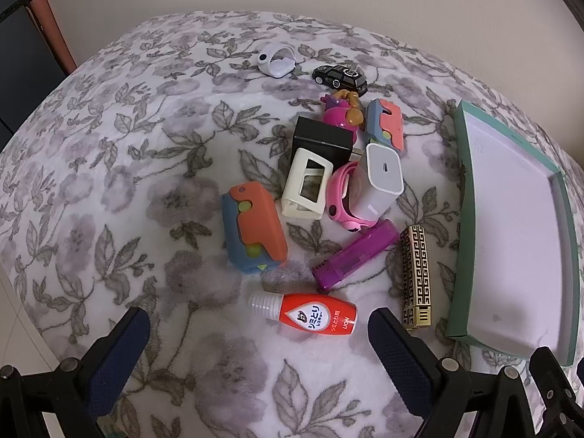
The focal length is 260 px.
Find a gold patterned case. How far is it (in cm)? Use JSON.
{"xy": [417, 277], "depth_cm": 16.3}
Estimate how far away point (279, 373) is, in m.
0.166
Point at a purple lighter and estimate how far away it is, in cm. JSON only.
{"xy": [355, 255], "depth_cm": 18.5}
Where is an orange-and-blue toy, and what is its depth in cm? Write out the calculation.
Position in the image: (255, 230)
Opposite edges: (224, 234), (279, 220)
Apparent size = sqrt((279 - 224)**2 + (234 - 220)**2) = 57 px
Physical size ~ 4.3 cm
Depth = focal length * physical size / apparent size = 260 * 4.3 / 57 = 19.6 cm
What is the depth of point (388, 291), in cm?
18.0
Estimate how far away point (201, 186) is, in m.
0.233
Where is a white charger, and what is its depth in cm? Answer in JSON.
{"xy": [379, 179], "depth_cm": 15.3}
